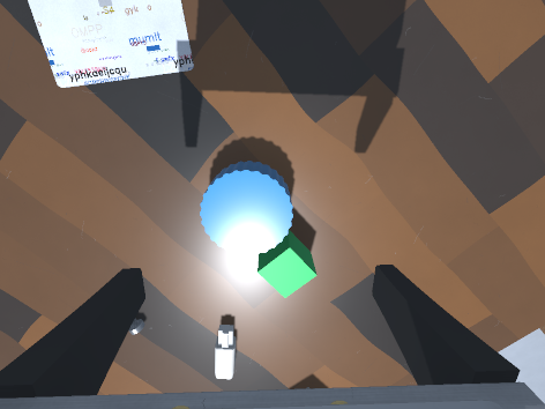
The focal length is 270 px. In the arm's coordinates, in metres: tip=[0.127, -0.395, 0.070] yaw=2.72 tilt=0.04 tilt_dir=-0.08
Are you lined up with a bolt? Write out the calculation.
Bolt: pixel (136, 326)
Spot straight below the gripper: (263, 226)
Offset right in the image ≈ -0.103 m
Offset up in the image ≈ -0.098 m
Image right, in the arm's axes = (cos(yaw), sin(yaw)) = (cos(2.72), sin(2.72)) = (-0.912, 0.409)
Image up, in the arm's axes = (-sin(yaw), cos(yaw)) = (-0.409, -0.912)
Move = offset right · image right + offset up · image up = -0.103 · (-0.912, 0.409) + (-0.098) · (-0.409, -0.912) = (0.134, 0.047) m
New position = tip + move = (0.127, -0.395) + (0.134, 0.047) = (0.261, -0.348) m
Length of the move = √(0.134² + 0.047²) = 0.142 m
Lined up (within 0.02 m)? 0.142 ≥ 0.02, so no
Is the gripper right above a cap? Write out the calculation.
Cap: pixel (247, 208)
Spot straight below the gripper: (263, 226)
Offset right in the image ≈ -0.010 m
Offset up in the image ≈ 0.012 m
Image right, in the arm's axes = (cos(yaw), sin(yaw)) = (cos(2.72), sin(2.72)) = (-0.912, 0.409)
Image up, in the arm's axes = (-sin(yaw), cos(yaw)) = (-0.409, -0.912)
Move = offset right · image right + offset up · image up = -0.010 · (-0.912, 0.409) + 0.012 · (-0.409, -0.912) = (0.004, -0.015) m
New position = tip + move = (0.127, -0.395) + (0.004, -0.015) = (0.131, -0.410) m
Length of the move = √(0.004² + (-0.015)²) = 0.016 m
Lined up (within 0.02 m)? 0.016 < 0.02, so yes
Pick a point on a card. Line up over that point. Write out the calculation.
Card: pixel (112, 25)
Spot straight below the gripper: (263, 226)
Offset right in the image ≈ -0.088 m
Offset up in the image ≈ 0.116 m
Image right, in the arm's axes = (cos(yaw), sin(yaw)) = (cos(2.72), sin(2.72)) = (-0.912, 0.409)
Image up, in the arm's axes = (-sin(yaw), cos(yaw)) = (-0.409, -0.912)
Move = offset right · image right + offset up · image up = -0.088 · (-0.912, 0.409) + 0.116 · (-0.409, -0.912) = (0.033, -0.142) m
New position = tip + move = (0.127, -0.395) + (0.033, -0.142) = (0.160, -0.537) m
Length of the move = √(0.033² + (-0.142)²) = 0.146 m
Lined up before moving (within 0.02 m)? 0.146 ≥ 0.02, so no
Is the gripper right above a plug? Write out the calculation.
Plug: pixel (225, 352)
Spot straight below the gripper: (263, 226)
Offset right in the image ≈ -0.031 m
Offset up in the image ≈ -0.118 m
Image right, in the arm's axes = (cos(yaw), sin(yaw)) = (cos(2.72), sin(2.72)) = (-0.912, 0.409)
Image up, in the arm's axes = (-sin(yaw), cos(yaw)) = (-0.409, -0.912)
Move = offset right · image right + offset up · image up = -0.031 · (-0.912, 0.409) + (-0.118) · (-0.409, -0.912) = (0.077, 0.095) m
New position = tip + move = (0.127, -0.395) + (0.077, 0.095) = (0.204, -0.300) m
Length of the move = √(0.077² + 0.095²) = 0.122 m
Lined up (within 0.02 m)? 0.122 ≥ 0.02, so no
